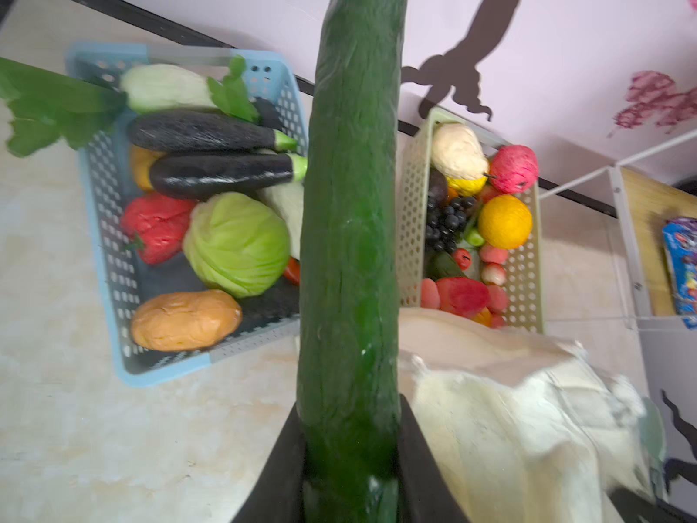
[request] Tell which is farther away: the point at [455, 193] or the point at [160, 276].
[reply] the point at [455, 193]
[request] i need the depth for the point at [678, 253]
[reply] approximately 38.7cm
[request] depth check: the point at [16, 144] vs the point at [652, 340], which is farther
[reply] the point at [652, 340]
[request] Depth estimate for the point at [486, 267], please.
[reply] approximately 47.6cm
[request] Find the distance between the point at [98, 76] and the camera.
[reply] approximately 27.3cm
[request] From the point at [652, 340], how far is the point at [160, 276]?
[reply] approximately 95.4cm
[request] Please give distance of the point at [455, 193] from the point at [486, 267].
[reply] approximately 12.4cm
